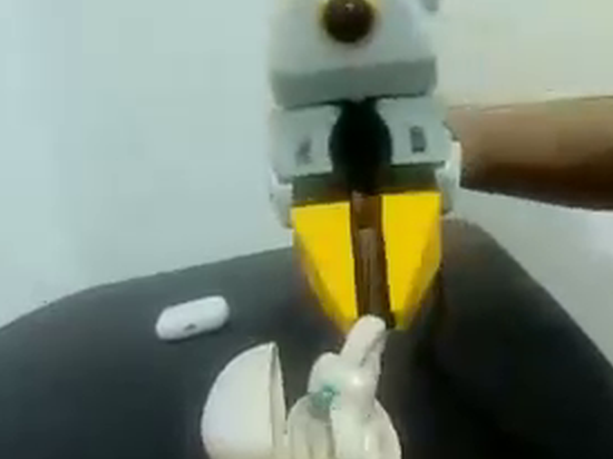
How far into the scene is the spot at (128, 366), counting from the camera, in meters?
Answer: About 0.31 meters
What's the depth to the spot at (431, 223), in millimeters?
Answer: About 154 millimeters
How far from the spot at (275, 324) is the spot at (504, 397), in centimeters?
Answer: About 20 centimeters
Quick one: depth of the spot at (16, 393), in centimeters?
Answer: About 30 centimeters
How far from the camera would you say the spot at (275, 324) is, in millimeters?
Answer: About 339 millimeters
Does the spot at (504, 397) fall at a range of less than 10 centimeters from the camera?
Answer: No
